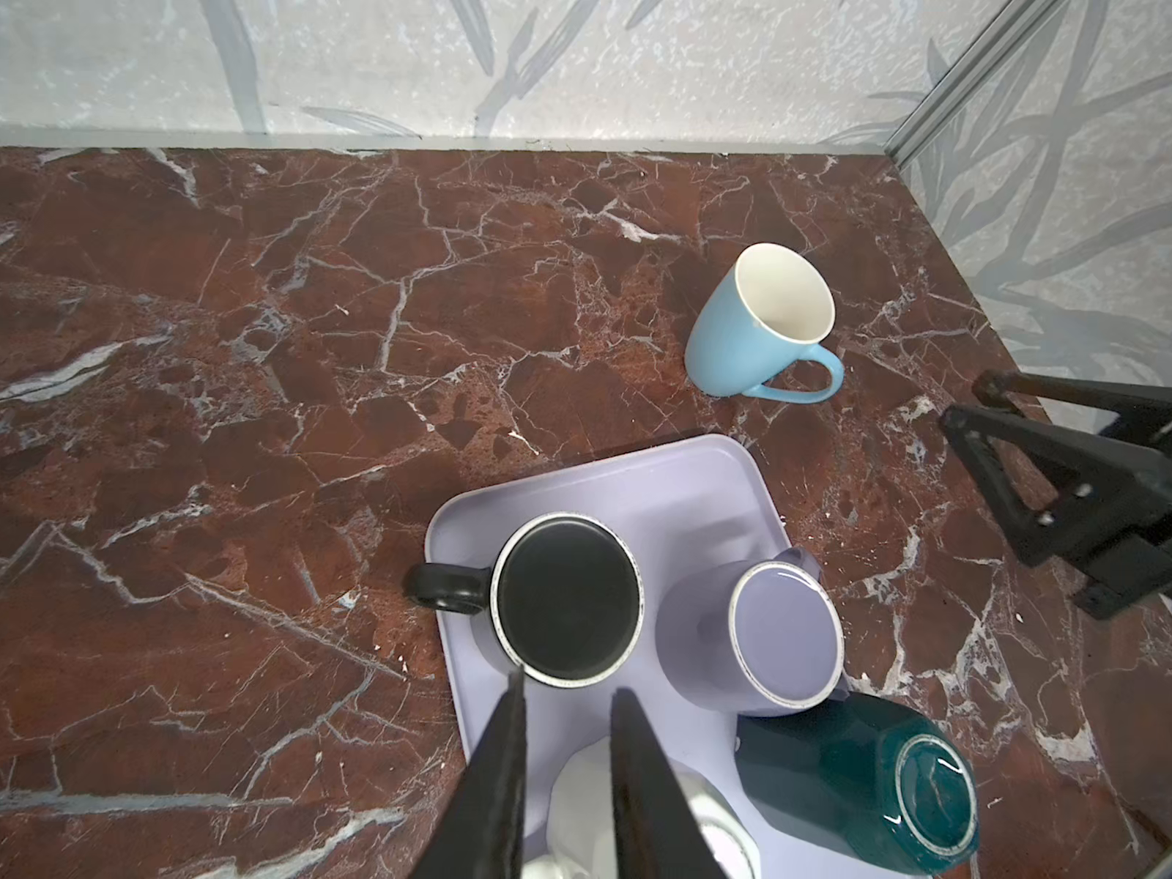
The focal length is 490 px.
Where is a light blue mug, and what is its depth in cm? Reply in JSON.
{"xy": [788, 306], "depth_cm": 39.7}
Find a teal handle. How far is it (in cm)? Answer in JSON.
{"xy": [813, 352], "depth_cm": 36.3}
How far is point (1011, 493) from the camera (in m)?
0.252
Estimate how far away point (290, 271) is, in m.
0.379
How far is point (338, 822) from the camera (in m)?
0.268
